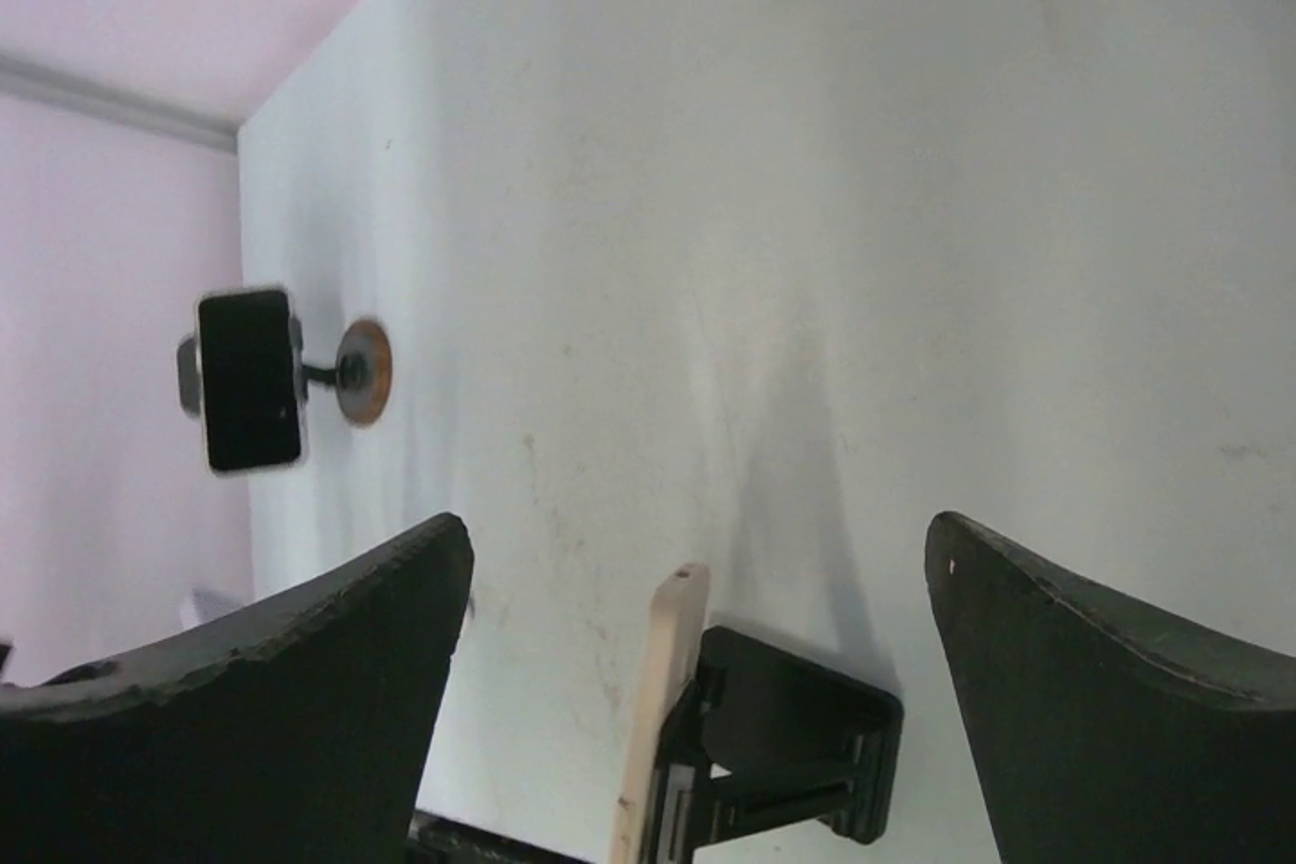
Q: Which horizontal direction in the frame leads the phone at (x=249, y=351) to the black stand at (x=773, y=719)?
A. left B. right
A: B
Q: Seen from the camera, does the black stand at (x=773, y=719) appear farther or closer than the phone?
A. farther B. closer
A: B
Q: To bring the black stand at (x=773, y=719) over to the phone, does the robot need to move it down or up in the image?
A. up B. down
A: A
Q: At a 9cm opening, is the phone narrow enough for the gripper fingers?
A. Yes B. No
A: A
